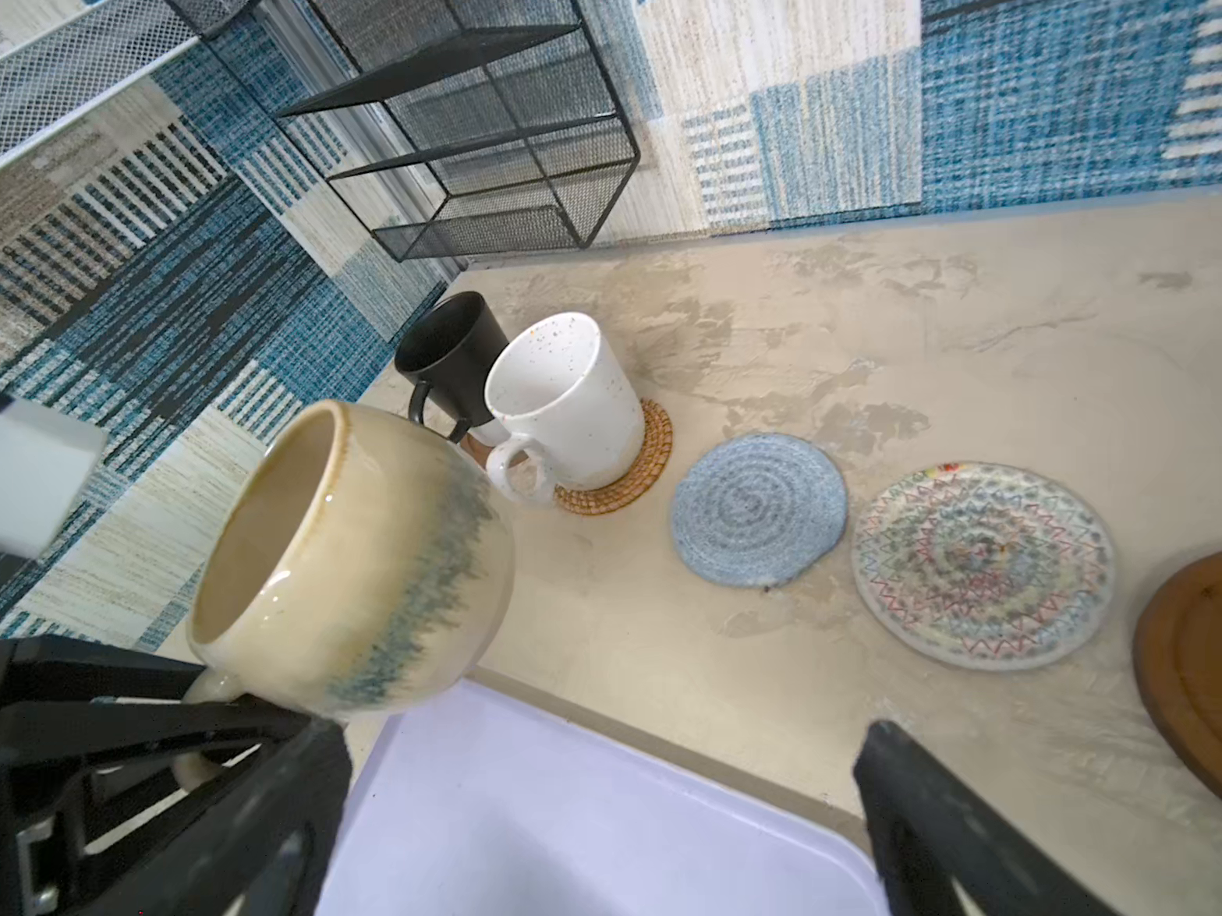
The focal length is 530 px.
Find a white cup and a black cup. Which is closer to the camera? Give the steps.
White cup: pixel (562, 401), depth ~ 32.2 cm
Black cup: pixel (448, 375), depth ~ 40.7 cm
Compare the depths: 32.2 < 40.7
Closer: white cup
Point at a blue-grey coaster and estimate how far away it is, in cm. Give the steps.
Pixel: (760, 498)
Edges: (672, 510), (846, 510)
Size in the image = 846 - 672 = 174 px
Real size ~ 10.6 cm
Distance from the camera = focal length * real size / size in the image = 530 * 10.6 / 174 = 32.3 cm
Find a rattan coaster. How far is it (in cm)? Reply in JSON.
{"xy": [609, 498], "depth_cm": 38.9}
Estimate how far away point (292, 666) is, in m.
0.151
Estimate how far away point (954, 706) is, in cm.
23.5
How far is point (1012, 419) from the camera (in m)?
0.296
